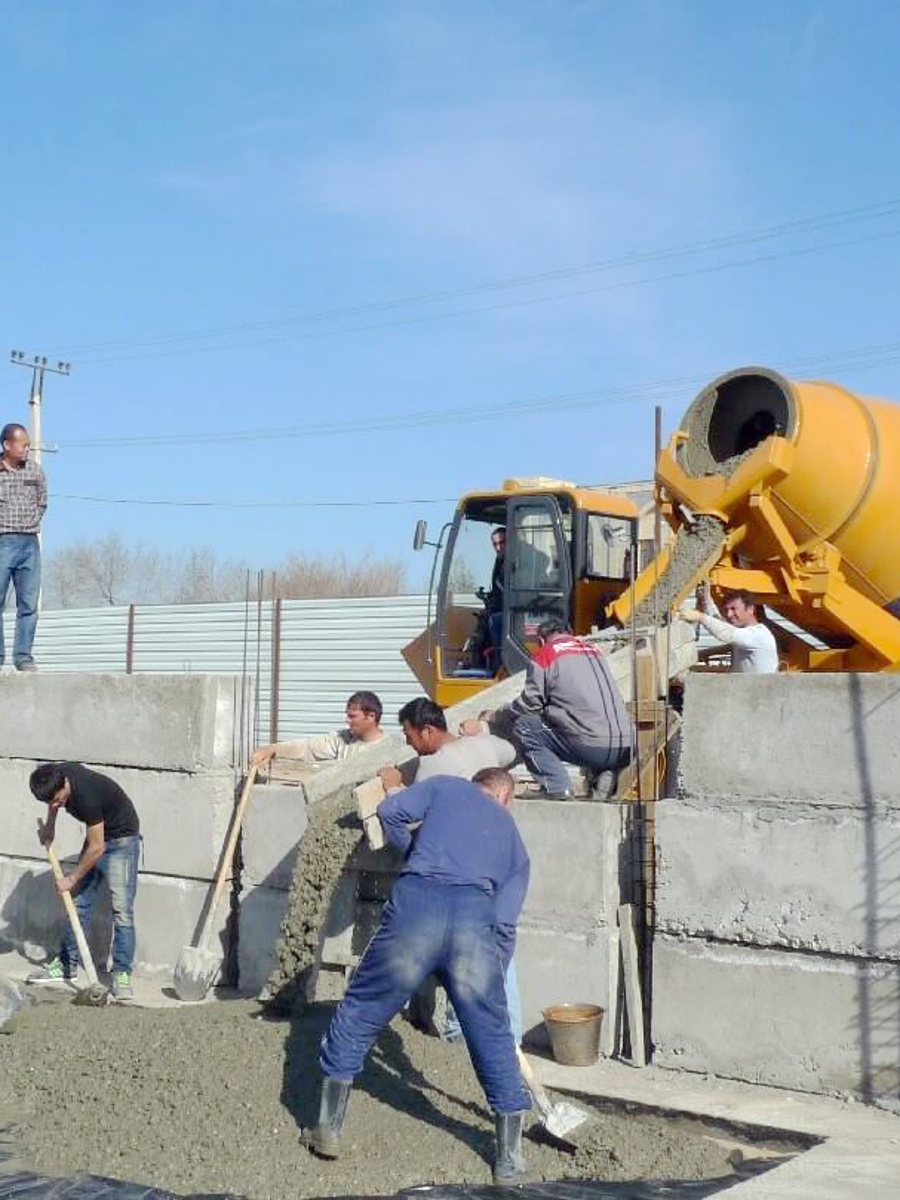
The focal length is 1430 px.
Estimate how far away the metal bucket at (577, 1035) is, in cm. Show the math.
Edge pixels: (573, 1004), (573, 1066)
Real size ≈ 29.8 cm
Size in pixels = 1066 − 1004 = 62 px
Depth = focal length × real size ÷ size in pixels = 1430 × 29.8 ÷ 62 = 687.3 cm
